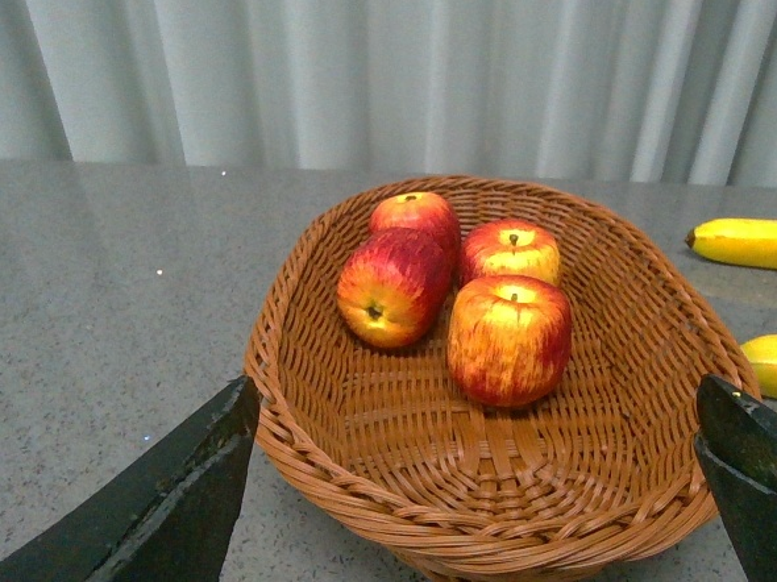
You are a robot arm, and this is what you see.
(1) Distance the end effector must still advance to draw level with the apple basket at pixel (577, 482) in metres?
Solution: 0.086m
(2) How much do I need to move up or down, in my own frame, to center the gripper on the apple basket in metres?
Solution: 0.138m down
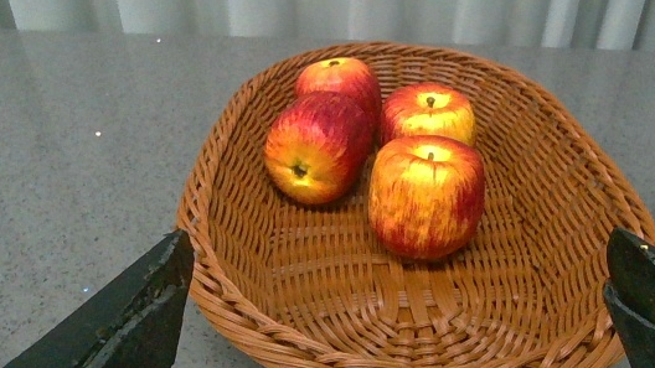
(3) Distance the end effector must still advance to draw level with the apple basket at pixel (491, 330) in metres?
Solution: 0.087m
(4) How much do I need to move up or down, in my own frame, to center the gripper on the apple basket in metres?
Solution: 0.139m down
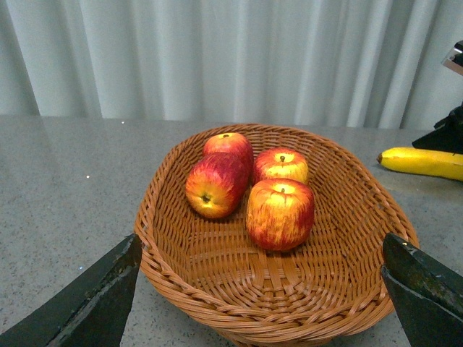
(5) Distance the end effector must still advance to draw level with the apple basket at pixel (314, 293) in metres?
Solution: 0.085m
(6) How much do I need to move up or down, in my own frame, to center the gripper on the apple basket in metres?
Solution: 0.138m down
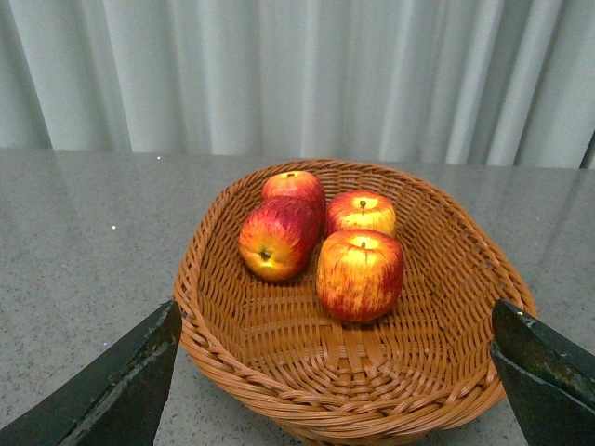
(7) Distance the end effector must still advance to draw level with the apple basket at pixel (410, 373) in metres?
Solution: 0.088m
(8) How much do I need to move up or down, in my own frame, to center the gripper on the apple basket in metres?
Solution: 0.139m down
